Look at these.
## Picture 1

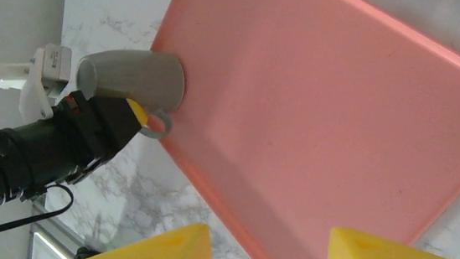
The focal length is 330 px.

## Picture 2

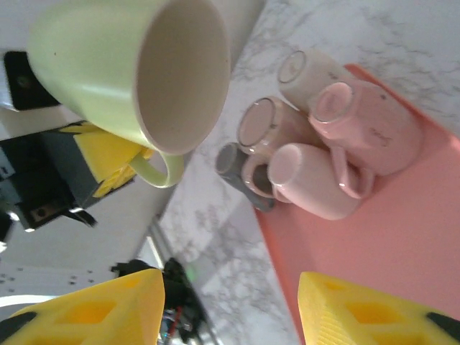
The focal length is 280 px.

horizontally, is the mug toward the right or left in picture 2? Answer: left
